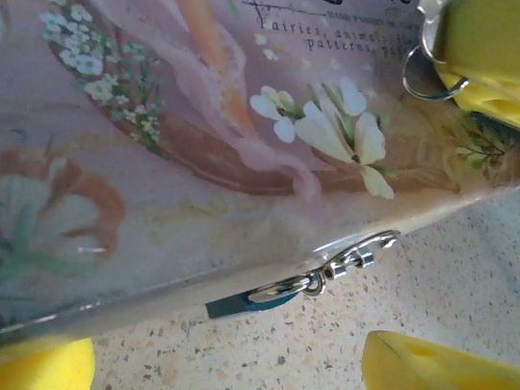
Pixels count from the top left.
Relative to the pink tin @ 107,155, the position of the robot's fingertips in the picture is lower.
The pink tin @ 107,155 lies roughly 6 cm from the fingertips.
